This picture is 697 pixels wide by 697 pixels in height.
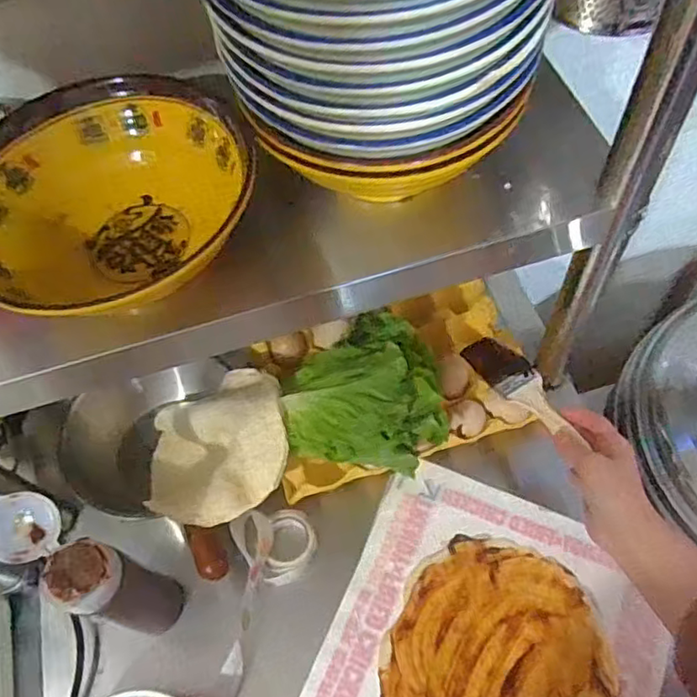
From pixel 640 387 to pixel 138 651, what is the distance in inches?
23.66

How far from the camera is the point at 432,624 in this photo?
51.3 cm

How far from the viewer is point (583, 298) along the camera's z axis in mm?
518

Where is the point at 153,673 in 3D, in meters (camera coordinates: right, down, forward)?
(-0.185, 0.309, 0.547)

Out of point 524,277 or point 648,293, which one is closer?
point 524,277

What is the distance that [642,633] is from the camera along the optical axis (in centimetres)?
49.4

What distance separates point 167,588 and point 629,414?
0.526m

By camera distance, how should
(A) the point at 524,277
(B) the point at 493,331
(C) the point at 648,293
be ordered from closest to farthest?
(B) the point at 493,331 → (A) the point at 524,277 → (C) the point at 648,293

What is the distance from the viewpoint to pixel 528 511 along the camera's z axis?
22.07 inches

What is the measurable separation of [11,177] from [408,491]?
0.415m

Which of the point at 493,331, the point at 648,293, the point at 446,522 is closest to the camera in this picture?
the point at 446,522

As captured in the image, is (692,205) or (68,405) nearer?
(68,405)

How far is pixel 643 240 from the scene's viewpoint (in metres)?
0.918

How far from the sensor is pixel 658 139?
387 mm

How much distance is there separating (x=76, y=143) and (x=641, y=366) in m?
0.613

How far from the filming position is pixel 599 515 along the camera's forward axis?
44.6 cm

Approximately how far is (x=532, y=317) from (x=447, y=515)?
28.9cm

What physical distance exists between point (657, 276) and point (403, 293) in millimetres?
431

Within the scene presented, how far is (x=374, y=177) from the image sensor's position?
0.415 metres

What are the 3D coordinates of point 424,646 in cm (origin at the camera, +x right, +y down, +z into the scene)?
(6.7, 26.4, 50.5)

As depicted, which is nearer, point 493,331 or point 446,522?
point 446,522

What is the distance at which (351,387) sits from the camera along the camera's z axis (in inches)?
21.17

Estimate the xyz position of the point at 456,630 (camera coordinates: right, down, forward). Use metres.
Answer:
(0.097, 0.252, 0.509)
